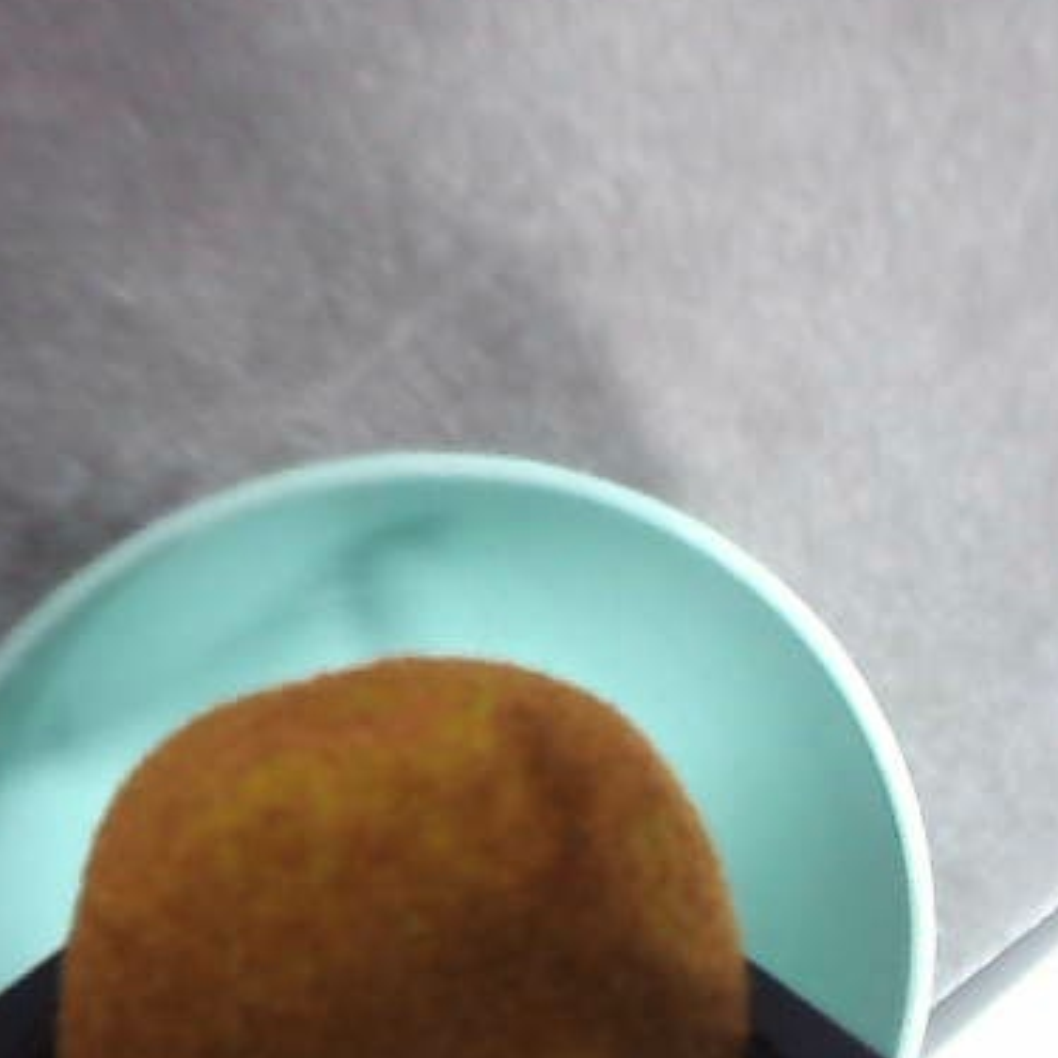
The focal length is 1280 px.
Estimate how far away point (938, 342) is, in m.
0.20
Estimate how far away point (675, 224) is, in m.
0.20
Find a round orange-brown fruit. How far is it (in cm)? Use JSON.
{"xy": [407, 1011], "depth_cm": 8.2}
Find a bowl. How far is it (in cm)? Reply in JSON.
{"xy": [325, 565], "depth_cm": 16.8}
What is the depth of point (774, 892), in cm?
16.8
